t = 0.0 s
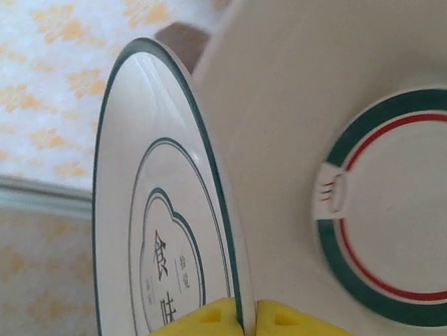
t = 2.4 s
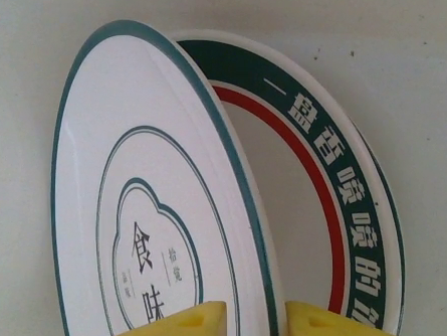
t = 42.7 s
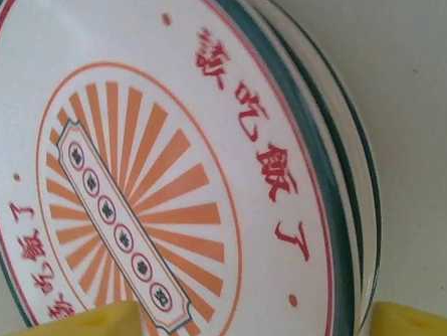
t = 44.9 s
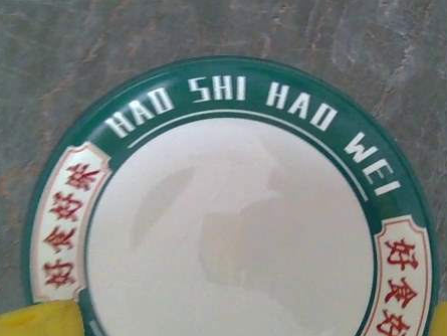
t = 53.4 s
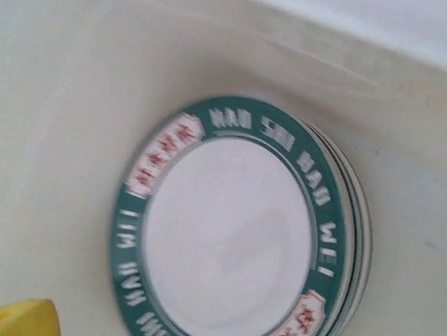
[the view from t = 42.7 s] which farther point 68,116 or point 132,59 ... point 68,116
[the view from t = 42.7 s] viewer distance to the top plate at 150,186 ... 13 cm
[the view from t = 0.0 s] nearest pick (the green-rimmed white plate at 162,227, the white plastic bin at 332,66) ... the green-rimmed white plate
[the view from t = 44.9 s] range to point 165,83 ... 17 cm
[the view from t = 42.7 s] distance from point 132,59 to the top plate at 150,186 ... 4 cm
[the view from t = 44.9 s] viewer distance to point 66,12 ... 20 cm
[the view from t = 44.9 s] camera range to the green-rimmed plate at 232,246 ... 18 cm
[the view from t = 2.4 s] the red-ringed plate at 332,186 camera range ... 14 cm
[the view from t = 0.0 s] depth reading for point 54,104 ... 54 cm
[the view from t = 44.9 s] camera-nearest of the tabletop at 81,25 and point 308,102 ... point 308,102
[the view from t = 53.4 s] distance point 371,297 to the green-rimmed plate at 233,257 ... 9 cm
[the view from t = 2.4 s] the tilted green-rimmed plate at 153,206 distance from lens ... 14 cm
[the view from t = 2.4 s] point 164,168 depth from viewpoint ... 13 cm
